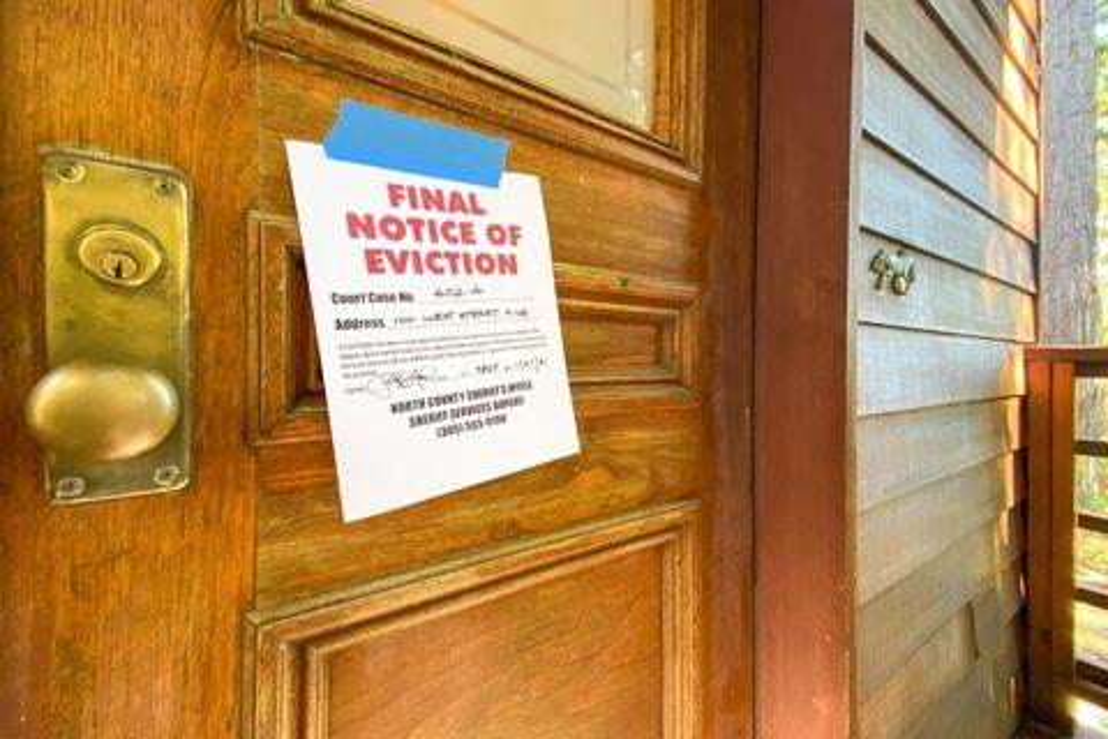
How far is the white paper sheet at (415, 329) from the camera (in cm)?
45.9
